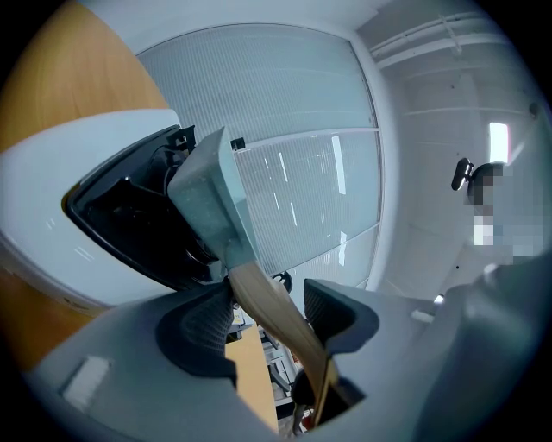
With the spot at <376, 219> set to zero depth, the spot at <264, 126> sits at -62.8 centimeters.
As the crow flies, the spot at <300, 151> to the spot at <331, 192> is 44.7 centimeters.
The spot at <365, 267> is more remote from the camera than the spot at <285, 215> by 65.6 centimeters.
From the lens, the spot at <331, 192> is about 106.8 centimeters away.
